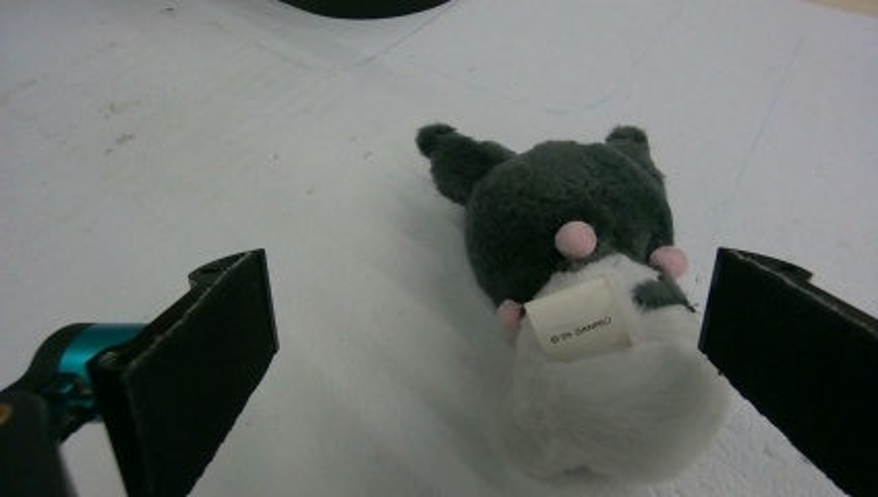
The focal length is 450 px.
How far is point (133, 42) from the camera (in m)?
0.289
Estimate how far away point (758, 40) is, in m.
0.265
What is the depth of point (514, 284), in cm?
12.7
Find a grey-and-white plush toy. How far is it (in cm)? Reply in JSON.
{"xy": [613, 411], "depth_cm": 9.2}
